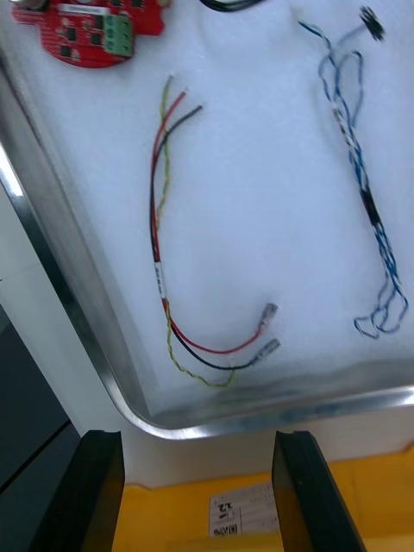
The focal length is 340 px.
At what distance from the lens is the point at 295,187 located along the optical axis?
0.608 ft

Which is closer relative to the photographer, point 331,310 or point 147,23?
point 147,23

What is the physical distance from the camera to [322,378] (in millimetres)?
211

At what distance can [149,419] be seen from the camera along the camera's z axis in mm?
236

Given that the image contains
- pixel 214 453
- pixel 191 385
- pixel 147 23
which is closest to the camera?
pixel 147 23

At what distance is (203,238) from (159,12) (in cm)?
11.7

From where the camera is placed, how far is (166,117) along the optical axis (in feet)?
0.610

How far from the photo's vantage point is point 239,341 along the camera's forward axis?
0.221m

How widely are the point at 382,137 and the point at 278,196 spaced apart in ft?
0.190

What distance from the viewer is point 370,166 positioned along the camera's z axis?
0.175m

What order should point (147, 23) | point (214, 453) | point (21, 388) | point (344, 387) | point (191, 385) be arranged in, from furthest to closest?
point (21, 388), point (214, 453), point (191, 385), point (344, 387), point (147, 23)

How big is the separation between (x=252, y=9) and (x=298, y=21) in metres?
0.023

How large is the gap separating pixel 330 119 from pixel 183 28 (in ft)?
0.288

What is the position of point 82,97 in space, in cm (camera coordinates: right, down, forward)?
(-6.6, -10.1, 19.1)

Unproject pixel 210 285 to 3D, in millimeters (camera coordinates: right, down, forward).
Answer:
(7, 6, 213)

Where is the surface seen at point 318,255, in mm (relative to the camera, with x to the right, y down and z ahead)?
(68, -11, 194)

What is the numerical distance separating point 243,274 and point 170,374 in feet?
0.300

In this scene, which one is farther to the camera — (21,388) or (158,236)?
(21,388)

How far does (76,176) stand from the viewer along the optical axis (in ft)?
0.678

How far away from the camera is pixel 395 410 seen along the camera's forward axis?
225 mm

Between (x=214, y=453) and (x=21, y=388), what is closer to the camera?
(x=214, y=453)

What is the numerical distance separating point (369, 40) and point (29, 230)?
20.0 centimetres

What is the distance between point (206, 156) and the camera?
0.620 ft
